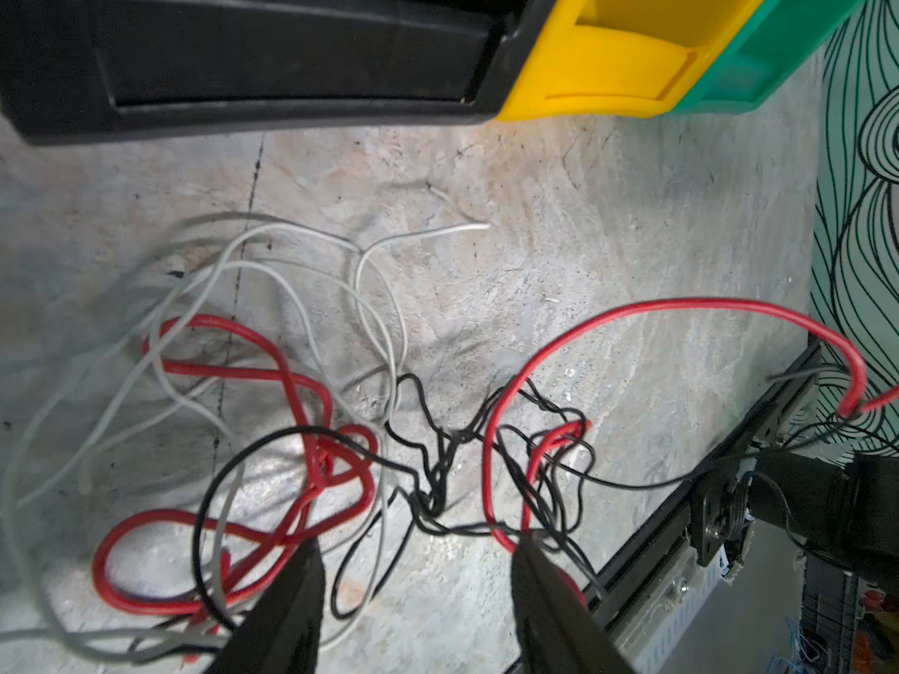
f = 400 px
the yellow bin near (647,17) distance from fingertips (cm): 22.9
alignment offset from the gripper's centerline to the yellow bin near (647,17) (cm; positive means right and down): [10.8, -12.2]
